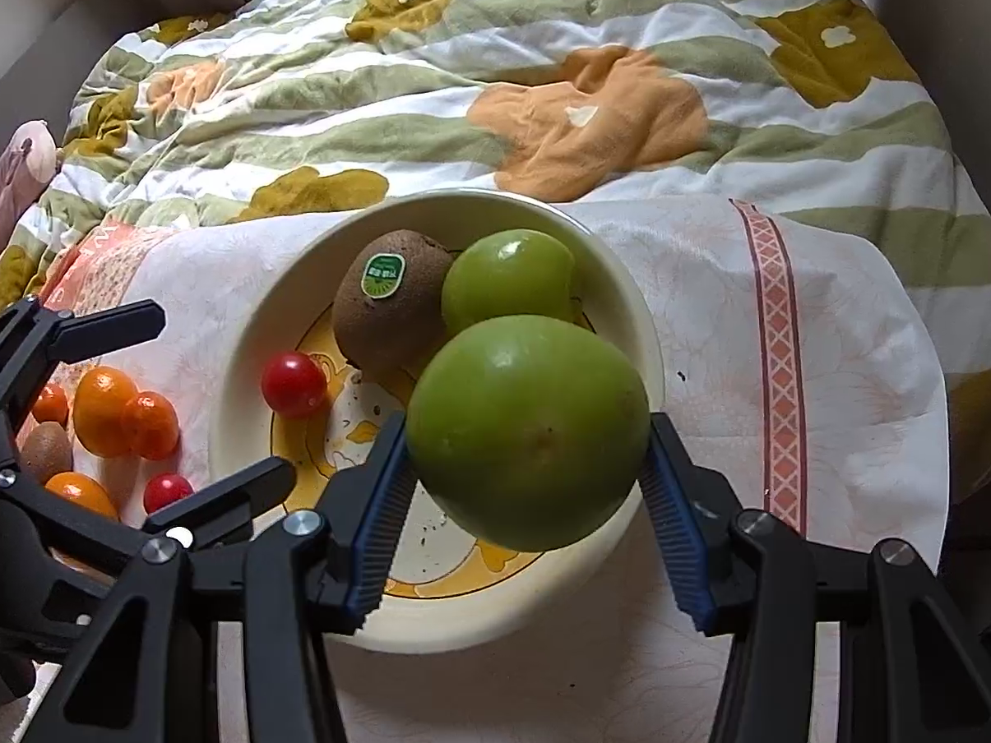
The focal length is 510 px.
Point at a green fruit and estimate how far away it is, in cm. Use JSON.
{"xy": [525, 424], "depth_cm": 8.4}
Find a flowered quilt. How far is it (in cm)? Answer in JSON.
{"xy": [686, 45], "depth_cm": 53.0}
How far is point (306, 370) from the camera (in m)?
0.207
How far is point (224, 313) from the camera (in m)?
0.274
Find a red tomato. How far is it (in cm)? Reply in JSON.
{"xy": [293, 383], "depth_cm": 20.4}
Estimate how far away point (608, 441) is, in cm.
8.7
